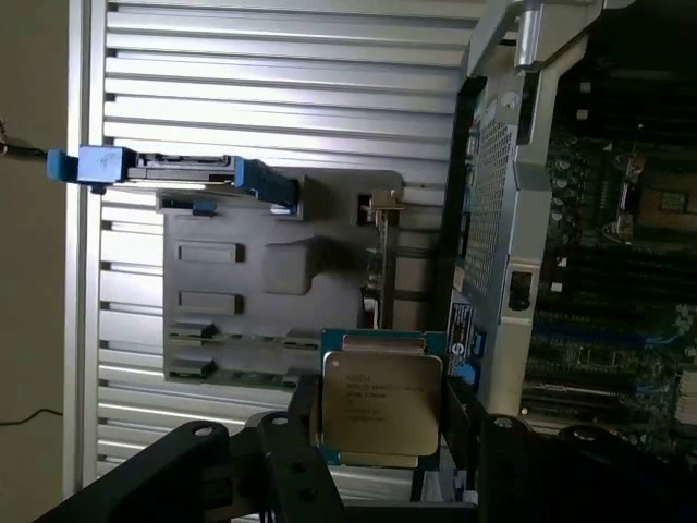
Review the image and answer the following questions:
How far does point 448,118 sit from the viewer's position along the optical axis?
0.363 meters

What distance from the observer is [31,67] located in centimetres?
124.8

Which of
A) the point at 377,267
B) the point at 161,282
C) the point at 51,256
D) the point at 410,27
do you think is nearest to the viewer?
the point at 377,267

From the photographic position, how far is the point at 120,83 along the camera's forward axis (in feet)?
1.270

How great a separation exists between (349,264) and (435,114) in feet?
0.482

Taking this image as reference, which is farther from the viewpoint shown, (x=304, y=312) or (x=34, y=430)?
(x=34, y=430)

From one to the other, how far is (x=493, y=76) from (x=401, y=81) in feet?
0.313

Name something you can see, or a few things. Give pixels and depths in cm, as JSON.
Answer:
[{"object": "cpu", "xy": [381, 398], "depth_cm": 13.6}]

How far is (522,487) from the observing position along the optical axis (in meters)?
0.075

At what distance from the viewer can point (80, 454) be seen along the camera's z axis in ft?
1.415

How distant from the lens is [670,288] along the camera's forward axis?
35.1cm

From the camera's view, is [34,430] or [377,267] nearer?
[377,267]

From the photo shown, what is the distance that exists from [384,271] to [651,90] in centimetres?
26.2

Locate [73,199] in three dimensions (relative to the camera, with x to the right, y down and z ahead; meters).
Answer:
(-0.258, -0.063, 0.399)

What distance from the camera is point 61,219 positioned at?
127.9cm

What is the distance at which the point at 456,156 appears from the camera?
1.138ft

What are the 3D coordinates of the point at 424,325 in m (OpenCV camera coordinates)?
(0.069, 0.053, 0.386)

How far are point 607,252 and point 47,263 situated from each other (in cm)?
147.8
